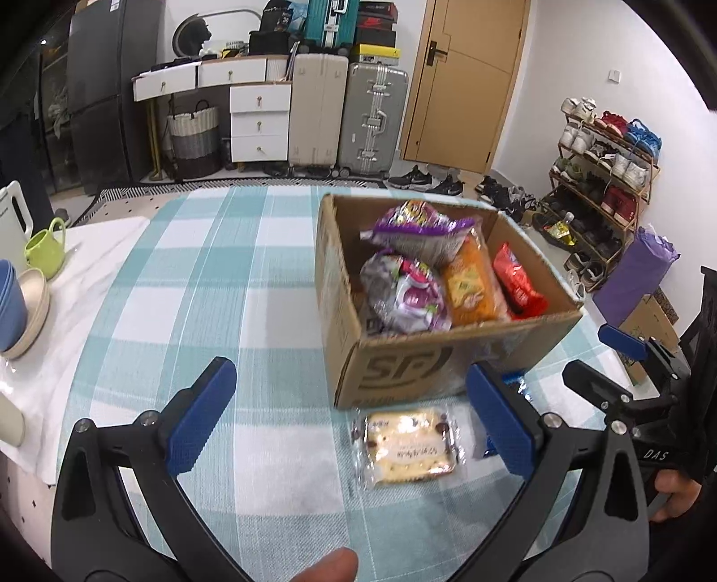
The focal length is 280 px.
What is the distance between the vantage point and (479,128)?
76.57 inches

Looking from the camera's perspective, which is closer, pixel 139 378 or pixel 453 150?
pixel 139 378

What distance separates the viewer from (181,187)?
1356 mm

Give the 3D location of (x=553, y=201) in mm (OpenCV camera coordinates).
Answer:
(1310, -507, 1377)

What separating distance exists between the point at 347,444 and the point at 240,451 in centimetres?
8.2

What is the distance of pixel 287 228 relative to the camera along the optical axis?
379 mm

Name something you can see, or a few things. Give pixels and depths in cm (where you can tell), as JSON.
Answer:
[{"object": "cardboard box", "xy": [395, 371], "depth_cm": 16.0}, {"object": "green mug", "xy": [44, 245]}, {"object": "clear-wrapped biscuit pack", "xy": [407, 447]}, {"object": "orange bread pack", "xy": [471, 287], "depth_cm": 19.8}, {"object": "shoe rack", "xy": [601, 180]}]

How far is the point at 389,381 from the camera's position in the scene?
170mm

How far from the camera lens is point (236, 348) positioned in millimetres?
231

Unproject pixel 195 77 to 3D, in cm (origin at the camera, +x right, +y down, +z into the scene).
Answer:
(-83.4, -108.5, 100.1)

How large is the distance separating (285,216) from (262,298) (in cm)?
16.7

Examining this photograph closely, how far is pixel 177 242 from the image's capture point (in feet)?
1.070

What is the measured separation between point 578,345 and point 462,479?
0.870 ft

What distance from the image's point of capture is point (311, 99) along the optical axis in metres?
1.276

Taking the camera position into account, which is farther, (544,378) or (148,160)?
(148,160)

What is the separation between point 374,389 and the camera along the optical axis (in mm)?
178

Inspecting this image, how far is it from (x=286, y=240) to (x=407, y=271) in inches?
8.62

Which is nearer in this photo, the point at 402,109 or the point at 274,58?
the point at 274,58
